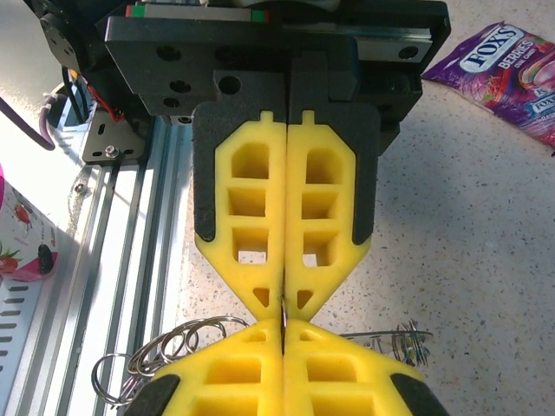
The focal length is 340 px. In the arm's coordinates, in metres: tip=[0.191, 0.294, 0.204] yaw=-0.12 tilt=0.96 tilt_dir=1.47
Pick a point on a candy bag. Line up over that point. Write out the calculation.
Candy bag: pixel (501, 68)
Going straight down, the gripper lands at: (289, 376)
Error right in the image ~ 0.236 m
Error up in the image ~ 0.297 m
Image right, in the arm's axes = (cos(yaw), sin(yaw)) = (cos(-0.12), sin(-0.12)) = (0.993, -0.120)
Image up, in the arm's axes = (-sin(yaw), cos(yaw)) = (0.120, 0.993)
Move = error right * image right + error up * image up = 0.236 * (0.993, -0.120) + 0.297 * (0.120, 0.993) = (0.270, 0.267) m
New position = tip + move = (0.191, 0.294) + (0.270, 0.267) = (0.461, 0.561) m
Length of the move = sqrt(0.270**2 + 0.267**2) = 0.380 m
Lined up already (within 0.02 m)? 0.380 >= 0.02, so no
